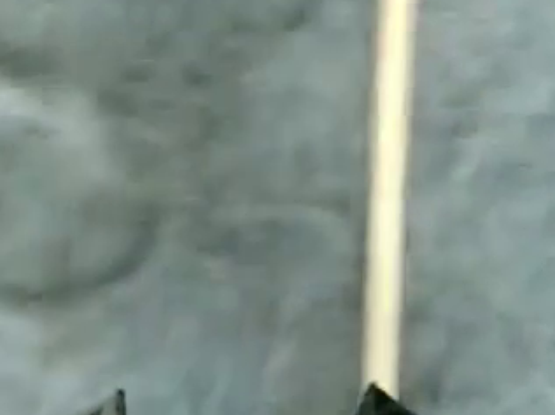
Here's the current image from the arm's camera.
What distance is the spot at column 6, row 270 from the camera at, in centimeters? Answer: About 16.9 centimeters.
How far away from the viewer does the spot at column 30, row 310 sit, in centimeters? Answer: It's about 16.8 centimeters away.
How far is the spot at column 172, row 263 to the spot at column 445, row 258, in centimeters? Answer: They're about 5.6 centimeters apart.
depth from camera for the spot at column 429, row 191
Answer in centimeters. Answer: Approximately 16.1 centimeters.
